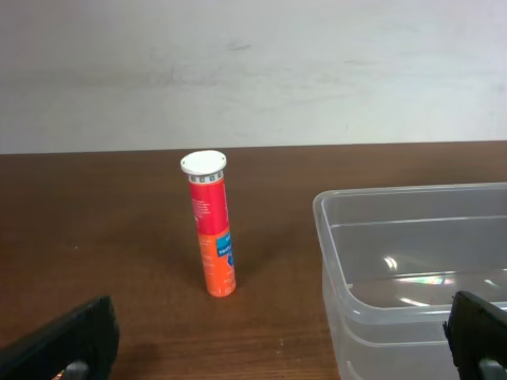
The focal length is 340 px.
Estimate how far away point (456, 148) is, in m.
0.627
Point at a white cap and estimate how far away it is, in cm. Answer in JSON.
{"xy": [204, 163], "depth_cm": 26.3}
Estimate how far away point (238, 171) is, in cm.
54.6
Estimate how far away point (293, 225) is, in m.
0.424
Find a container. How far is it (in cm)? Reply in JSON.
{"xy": [419, 243], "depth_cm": 32.3}
